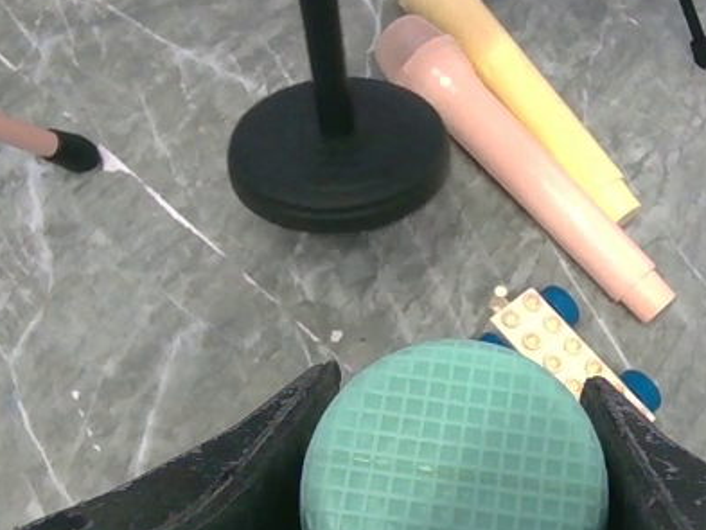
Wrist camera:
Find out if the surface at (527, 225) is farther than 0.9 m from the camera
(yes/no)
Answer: No
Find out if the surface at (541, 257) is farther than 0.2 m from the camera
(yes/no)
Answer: Yes
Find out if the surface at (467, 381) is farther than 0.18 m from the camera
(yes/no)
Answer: No
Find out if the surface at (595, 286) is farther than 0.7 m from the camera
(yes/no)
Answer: No
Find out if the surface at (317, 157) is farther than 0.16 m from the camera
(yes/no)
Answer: Yes
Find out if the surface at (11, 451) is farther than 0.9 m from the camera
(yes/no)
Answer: No
